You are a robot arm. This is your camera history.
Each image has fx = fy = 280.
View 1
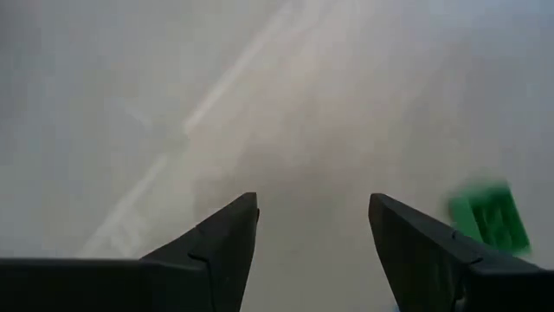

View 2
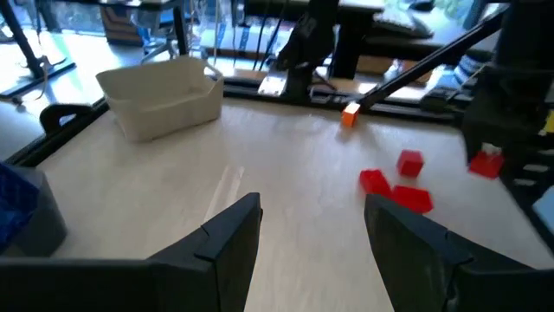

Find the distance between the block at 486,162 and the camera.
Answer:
Looks like 348 millimetres.
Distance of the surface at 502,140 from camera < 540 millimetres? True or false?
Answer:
true
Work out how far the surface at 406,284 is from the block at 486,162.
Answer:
They're about 357 millimetres apart.
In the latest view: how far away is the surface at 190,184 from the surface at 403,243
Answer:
About 369 millimetres.
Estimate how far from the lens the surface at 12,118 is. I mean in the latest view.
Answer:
Looks like 2024 millimetres.
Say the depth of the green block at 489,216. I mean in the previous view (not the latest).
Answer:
Close to 185 millimetres.
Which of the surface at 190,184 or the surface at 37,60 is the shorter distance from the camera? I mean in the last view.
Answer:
It's the surface at 190,184.
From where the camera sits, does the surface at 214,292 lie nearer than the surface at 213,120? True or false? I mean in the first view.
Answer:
true
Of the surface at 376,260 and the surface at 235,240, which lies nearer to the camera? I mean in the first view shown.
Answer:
It's the surface at 235,240.
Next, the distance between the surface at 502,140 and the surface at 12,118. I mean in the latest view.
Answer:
That's roughly 2804 millimetres.
